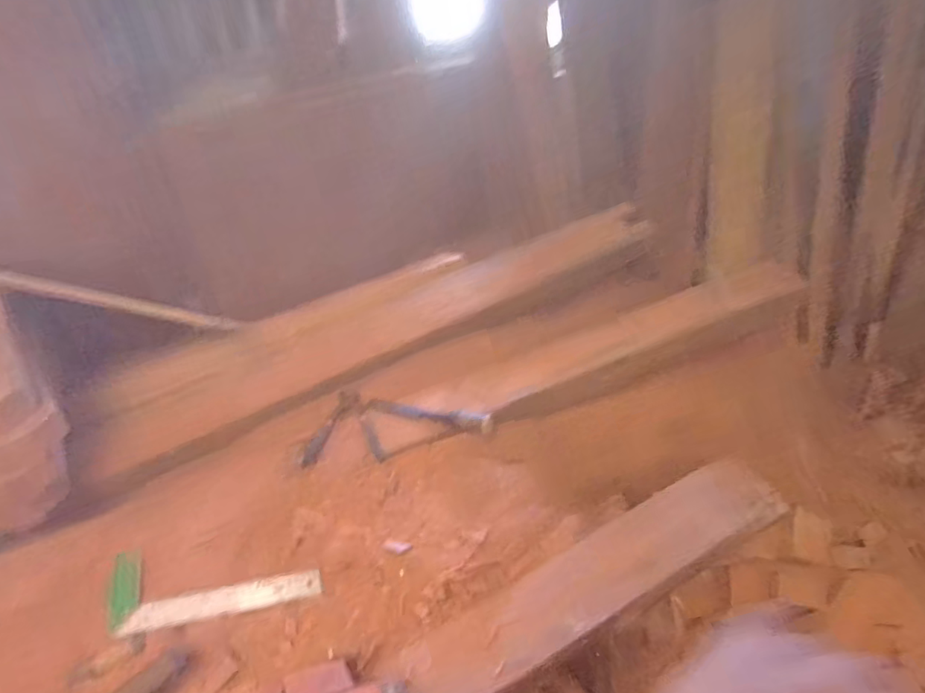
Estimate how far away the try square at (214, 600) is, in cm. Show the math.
Endpoints: (109, 593), (322, 593)
Actual size ~ 33.2 cm
Apparent size = 322 - 109 = 213 px
Focal length ~ 590 px
Distance from the camera = focal length * actual size / apparent size = 590 * 33.2 / 213 = 92.0 cm
